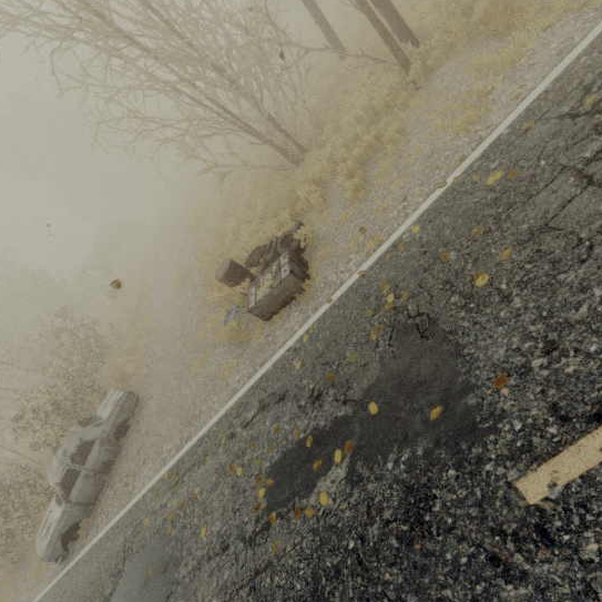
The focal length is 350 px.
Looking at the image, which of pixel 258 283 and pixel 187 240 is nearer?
pixel 258 283

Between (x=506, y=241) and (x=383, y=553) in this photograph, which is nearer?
(x=383, y=553)

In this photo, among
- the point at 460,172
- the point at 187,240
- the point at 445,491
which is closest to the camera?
the point at 445,491

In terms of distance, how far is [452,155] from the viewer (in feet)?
17.7

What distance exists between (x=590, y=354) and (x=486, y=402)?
91 cm

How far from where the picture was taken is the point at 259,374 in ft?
20.9

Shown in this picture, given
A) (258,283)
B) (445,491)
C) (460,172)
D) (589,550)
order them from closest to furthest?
(589,550)
(445,491)
(460,172)
(258,283)

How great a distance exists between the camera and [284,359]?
5.99 m

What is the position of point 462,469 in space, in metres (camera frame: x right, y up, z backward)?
(1.42, -1.48, -3.01)

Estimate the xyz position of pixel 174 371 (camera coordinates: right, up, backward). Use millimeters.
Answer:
(-3447, -1954, -9953)

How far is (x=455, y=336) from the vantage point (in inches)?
145

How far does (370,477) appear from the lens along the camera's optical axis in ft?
12.0

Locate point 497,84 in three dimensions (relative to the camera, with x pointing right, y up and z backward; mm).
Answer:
(3039, 3339, -5346)

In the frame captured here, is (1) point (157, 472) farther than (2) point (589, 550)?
Yes

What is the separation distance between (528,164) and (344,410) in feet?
12.0

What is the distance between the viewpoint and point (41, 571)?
10394mm

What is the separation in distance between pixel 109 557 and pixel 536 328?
8.79m

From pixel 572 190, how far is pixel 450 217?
1378mm

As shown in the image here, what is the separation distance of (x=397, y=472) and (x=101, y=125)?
32.6 m

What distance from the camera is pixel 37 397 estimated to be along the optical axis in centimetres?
1183

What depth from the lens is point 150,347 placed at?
13.2m

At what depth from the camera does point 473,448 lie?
302 cm
